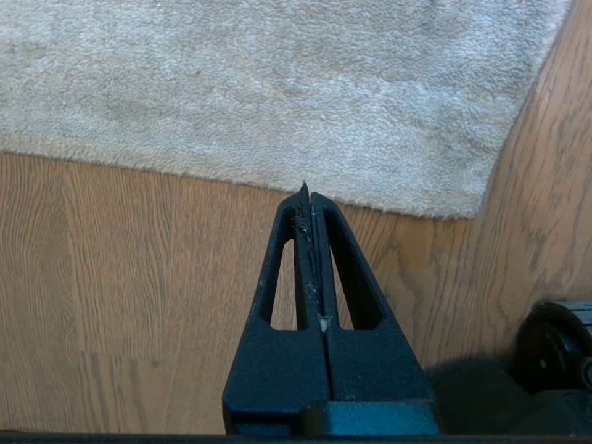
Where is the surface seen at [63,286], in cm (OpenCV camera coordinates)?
(-31.1, 8.6, 51.6)

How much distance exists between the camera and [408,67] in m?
0.406

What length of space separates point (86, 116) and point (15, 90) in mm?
78

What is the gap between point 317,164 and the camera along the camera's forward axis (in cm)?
44.0

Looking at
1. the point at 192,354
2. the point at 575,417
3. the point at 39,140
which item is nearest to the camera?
the point at 575,417

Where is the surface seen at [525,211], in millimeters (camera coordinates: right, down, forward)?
(270, -12, 487)

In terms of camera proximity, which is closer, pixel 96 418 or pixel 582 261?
pixel 582 261

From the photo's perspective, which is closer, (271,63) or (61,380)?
(271,63)

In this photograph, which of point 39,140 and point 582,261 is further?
point 582,261

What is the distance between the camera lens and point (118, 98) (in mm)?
415

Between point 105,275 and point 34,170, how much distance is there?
0.504ft

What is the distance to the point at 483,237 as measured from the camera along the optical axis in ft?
1.637

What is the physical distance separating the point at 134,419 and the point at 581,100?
0.722 m

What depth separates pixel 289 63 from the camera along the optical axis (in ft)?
1.338

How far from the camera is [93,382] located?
578 mm

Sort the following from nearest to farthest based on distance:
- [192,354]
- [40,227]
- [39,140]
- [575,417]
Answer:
[575,417] < [39,140] < [40,227] < [192,354]

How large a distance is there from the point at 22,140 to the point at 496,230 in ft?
1.840

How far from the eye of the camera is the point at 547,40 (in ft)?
1.302

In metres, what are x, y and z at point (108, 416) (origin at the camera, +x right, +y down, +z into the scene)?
(-0.293, 0.304, 0.602)

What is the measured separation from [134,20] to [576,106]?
1.527 feet

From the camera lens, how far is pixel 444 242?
50.1 centimetres

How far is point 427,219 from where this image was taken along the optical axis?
1.603 ft

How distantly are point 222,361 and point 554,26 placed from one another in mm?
547
